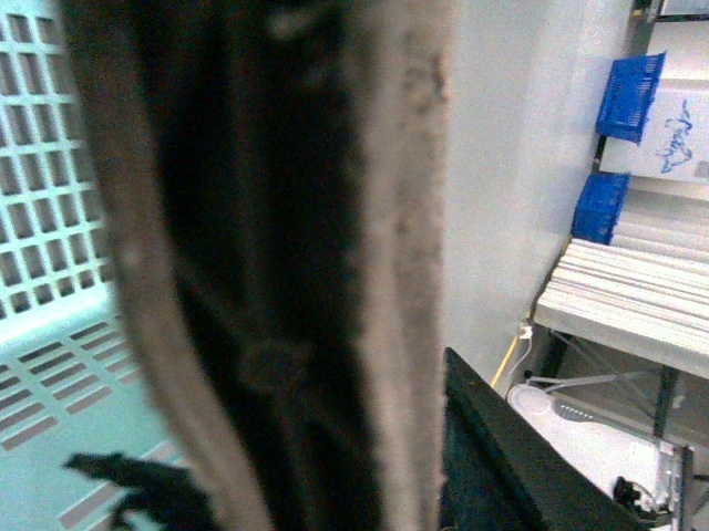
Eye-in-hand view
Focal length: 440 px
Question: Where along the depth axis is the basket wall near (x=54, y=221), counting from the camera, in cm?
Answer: 27.7 cm

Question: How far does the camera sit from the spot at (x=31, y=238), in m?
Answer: 0.270 m

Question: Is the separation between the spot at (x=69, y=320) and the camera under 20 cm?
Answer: no

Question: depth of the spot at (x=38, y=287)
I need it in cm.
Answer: 27.7 cm

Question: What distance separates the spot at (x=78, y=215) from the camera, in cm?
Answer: 28.7 cm

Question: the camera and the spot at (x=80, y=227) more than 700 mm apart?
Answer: no

